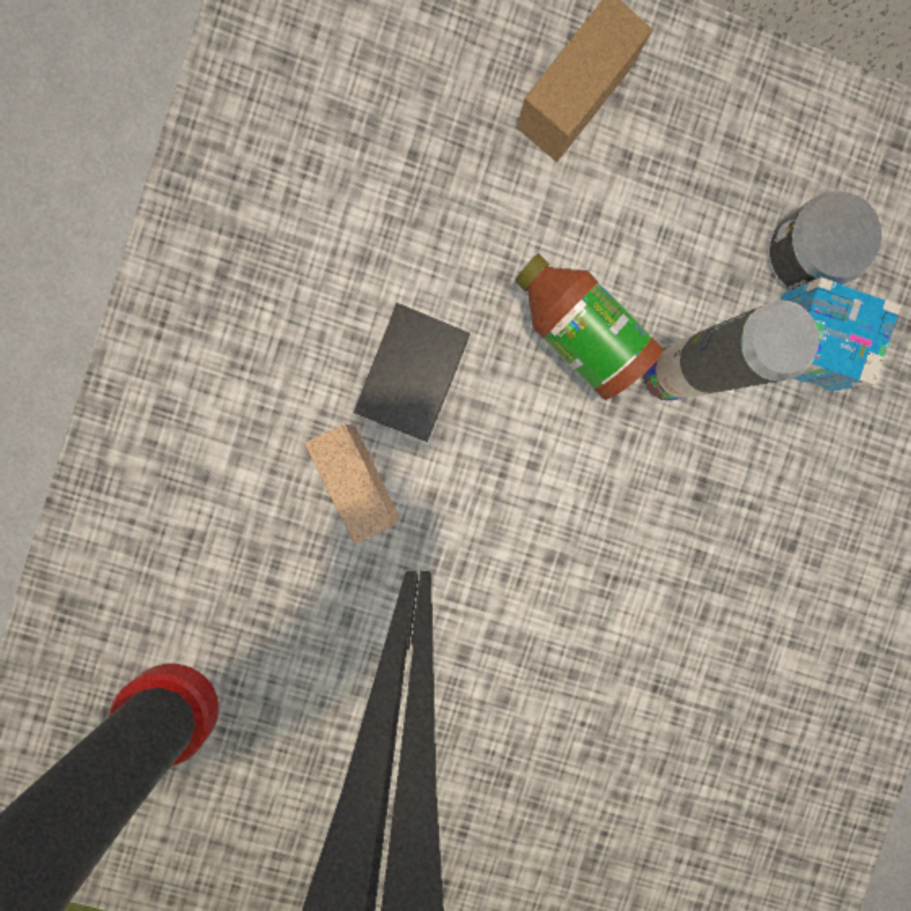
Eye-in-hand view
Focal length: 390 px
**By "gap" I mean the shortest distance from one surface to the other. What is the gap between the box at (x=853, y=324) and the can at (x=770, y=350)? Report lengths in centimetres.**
7

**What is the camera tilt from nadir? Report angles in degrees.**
3

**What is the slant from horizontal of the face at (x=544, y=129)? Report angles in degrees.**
89

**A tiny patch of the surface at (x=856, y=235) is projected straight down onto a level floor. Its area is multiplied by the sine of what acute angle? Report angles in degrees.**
90

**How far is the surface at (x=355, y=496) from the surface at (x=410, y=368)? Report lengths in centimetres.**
12

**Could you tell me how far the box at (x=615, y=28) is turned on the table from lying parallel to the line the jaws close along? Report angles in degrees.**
52

